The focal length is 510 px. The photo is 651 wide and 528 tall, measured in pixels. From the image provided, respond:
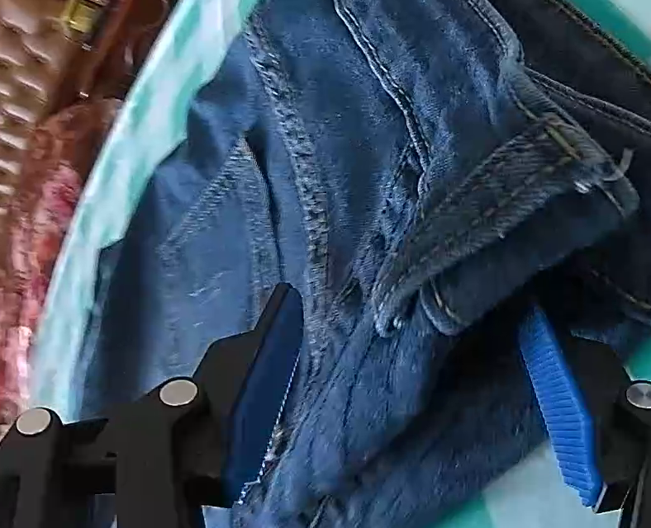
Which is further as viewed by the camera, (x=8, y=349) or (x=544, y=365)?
(x=8, y=349)

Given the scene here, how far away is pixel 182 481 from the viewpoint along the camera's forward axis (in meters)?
0.068

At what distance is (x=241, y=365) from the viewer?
0.092 metres

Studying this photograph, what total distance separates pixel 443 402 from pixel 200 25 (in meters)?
0.393

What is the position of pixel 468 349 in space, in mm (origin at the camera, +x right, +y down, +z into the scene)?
(35, 22, 124)

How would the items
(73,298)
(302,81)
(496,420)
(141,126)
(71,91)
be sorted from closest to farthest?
(496,420) < (302,81) < (141,126) < (73,298) < (71,91)

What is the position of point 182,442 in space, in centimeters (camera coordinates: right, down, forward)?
(-2.3, 2.9, 7.6)

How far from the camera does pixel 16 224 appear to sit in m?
1.575

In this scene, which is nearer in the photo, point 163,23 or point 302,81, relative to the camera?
point 302,81

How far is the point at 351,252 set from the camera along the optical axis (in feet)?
0.498

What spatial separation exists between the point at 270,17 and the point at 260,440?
0.166 metres

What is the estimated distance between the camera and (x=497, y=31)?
0.111 meters

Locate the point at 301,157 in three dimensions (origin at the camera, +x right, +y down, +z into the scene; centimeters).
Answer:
(-0.9, -3.6, 17.4)

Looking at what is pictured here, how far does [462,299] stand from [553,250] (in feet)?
0.066

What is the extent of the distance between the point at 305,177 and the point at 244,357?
9.1 centimetres

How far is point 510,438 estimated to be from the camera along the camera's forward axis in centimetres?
12.2

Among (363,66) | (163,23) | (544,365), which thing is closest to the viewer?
(544,365)

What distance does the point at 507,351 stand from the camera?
12.0 cm

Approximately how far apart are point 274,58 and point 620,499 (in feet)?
0.602

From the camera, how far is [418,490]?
14.0cm

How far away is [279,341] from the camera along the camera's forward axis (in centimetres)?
10.4

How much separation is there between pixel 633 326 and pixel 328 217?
9.6 centimetres

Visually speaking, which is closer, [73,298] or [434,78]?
[434,78]
